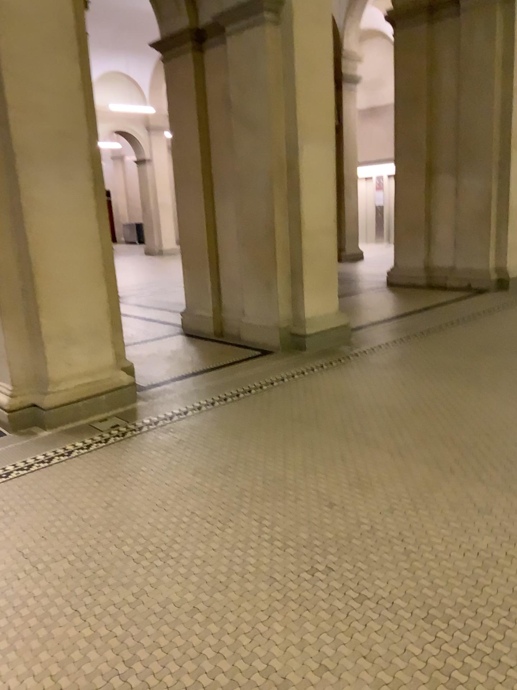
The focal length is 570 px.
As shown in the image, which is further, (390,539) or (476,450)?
(476,450)

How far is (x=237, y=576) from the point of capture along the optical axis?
2240mm

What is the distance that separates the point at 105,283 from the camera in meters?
4.27

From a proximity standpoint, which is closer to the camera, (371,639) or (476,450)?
(371,639)

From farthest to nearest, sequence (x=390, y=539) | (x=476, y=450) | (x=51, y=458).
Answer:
(x=51, y=458) > (x=476, y=450) > (x=390, y=539)

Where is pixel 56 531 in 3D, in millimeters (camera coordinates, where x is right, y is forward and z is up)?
(-926, 2639, -892)

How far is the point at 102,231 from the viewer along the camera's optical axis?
4.26 m

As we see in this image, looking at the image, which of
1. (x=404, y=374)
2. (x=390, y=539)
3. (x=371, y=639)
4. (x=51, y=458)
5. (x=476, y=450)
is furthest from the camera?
(x=404, y=374)

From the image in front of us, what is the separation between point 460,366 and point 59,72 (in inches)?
148

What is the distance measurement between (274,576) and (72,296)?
8.51ft

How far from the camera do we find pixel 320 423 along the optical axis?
3.76m

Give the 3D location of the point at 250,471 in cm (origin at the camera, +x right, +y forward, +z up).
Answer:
(-4, 314, -74)

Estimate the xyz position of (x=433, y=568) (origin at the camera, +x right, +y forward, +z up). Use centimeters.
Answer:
(68, 221, -89)

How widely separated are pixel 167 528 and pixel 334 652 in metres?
1.02

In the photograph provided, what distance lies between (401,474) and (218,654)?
146 centimetres

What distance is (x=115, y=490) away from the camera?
9.83ft

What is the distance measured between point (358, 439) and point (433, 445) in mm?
437

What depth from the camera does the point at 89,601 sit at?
7.05 ft

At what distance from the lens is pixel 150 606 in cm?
210

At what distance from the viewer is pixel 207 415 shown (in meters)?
4.00

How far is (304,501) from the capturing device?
278cm

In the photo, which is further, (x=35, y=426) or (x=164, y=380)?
(x=164, y=380)

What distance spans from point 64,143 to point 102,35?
1004mm
